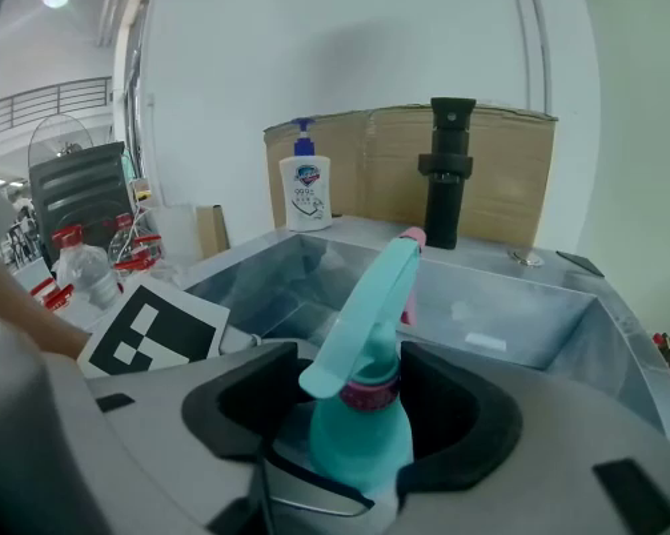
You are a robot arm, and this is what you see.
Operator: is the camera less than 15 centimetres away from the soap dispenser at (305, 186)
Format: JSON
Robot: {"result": false}
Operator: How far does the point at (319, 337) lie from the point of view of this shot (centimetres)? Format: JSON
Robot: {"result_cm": 30.5}
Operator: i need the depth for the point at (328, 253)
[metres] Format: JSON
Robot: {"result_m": 0.303}
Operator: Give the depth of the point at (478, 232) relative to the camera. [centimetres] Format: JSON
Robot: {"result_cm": 28.4}
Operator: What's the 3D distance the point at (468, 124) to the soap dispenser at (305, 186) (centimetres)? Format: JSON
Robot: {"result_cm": 23.2}
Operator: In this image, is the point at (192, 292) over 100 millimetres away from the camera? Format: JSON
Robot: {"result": true}
